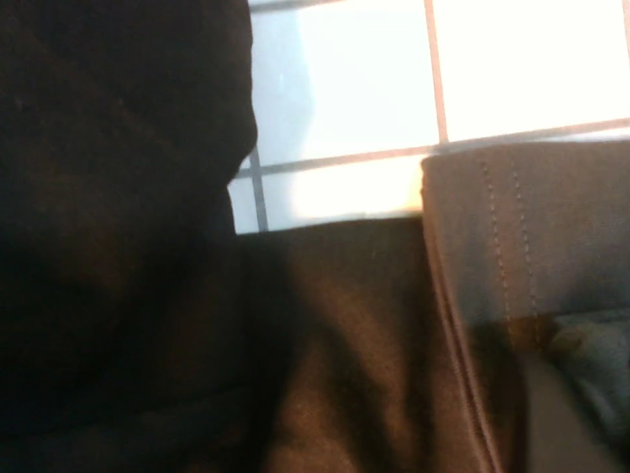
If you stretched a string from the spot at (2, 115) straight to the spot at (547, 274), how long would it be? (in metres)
0.101
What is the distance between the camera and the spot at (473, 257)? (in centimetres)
12.4
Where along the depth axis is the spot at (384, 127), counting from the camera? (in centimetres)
14.0
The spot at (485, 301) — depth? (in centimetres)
12.3
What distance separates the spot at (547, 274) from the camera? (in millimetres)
120
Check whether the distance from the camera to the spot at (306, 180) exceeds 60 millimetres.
Yes
